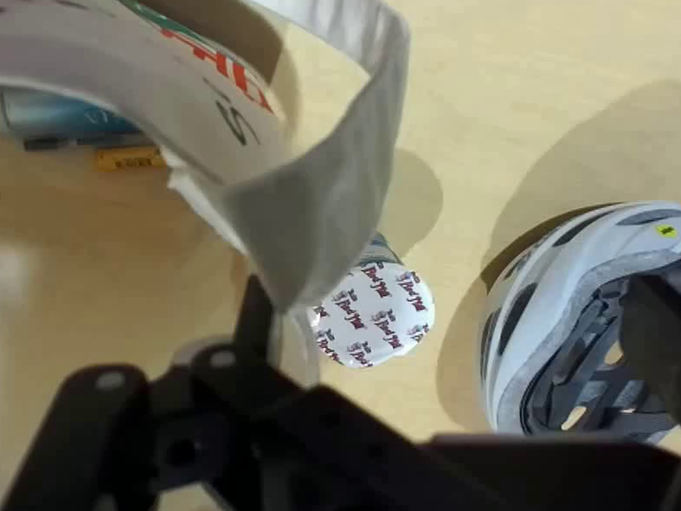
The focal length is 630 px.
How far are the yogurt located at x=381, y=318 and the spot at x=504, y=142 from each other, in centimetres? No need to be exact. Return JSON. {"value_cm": 18}
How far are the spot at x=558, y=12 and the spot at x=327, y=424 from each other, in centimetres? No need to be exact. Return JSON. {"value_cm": 47}
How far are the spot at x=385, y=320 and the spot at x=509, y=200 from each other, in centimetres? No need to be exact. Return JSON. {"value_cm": 16}
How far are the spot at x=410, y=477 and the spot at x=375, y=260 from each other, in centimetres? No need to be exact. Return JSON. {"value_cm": 39}
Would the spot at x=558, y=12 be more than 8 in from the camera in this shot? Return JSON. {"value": true}
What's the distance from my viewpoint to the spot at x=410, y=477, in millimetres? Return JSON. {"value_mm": 80}
